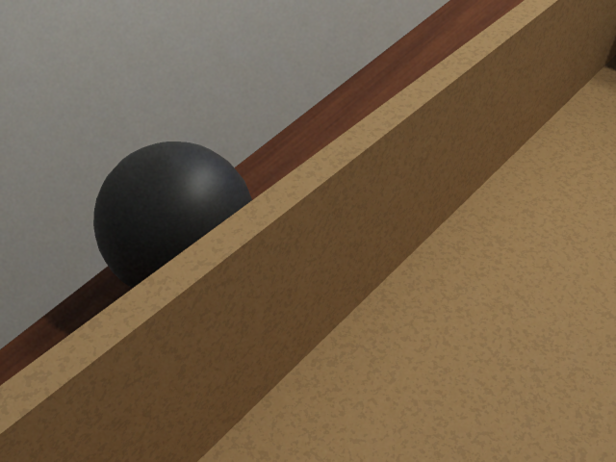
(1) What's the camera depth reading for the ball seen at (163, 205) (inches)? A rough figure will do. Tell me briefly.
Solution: 9 inches from the camera.
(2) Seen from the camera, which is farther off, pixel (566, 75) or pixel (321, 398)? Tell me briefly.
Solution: Pixel (566, 75) is deeper.
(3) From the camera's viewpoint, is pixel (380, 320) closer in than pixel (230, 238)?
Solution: Nope.
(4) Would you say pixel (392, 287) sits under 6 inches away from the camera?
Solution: Nope.
